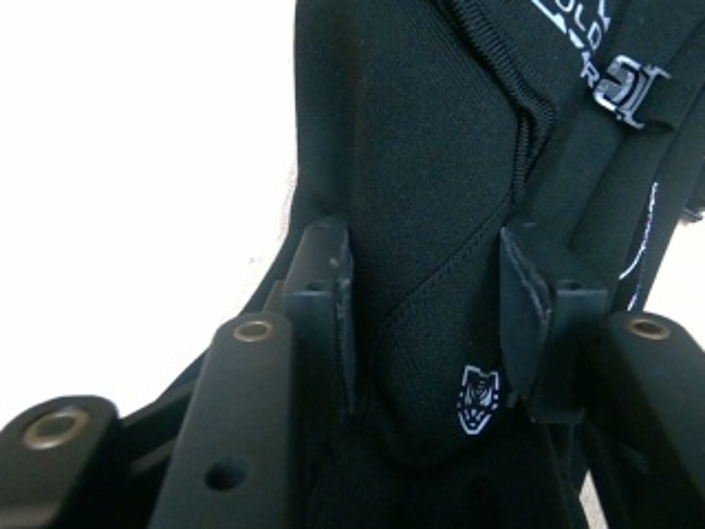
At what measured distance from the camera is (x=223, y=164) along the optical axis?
12.0cm

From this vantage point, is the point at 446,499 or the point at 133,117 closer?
the point at 446,499

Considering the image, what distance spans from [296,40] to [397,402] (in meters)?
0.075

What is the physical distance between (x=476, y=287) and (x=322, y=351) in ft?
0.110

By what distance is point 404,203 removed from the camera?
8.9cm

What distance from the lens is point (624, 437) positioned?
0.060 metres

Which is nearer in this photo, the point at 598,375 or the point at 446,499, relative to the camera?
the point at 598,375

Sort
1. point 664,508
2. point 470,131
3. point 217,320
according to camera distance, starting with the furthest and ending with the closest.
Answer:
point 217,320, point 470,131, point 664,508

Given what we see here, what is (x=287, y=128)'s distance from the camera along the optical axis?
0.120m

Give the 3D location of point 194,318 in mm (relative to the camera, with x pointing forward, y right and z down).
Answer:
(116, -37, 13)

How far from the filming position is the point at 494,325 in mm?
94

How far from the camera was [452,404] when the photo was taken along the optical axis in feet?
0.311

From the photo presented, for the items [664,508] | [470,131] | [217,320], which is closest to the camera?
[664,508]

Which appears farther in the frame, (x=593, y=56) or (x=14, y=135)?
(x=14, y=135)

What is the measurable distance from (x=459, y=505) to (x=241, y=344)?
5.8cm

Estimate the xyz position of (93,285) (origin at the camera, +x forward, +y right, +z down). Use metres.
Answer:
(0.118, -0.061, 0.005)

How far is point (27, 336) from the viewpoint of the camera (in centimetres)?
11.8

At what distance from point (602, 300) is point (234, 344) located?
5.6 cm

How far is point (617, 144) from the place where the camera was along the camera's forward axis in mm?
94

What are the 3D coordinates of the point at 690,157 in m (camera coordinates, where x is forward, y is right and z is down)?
(0.094, 0.071, -0.022)

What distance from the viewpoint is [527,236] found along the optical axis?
8.8cm

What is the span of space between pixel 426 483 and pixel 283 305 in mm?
51
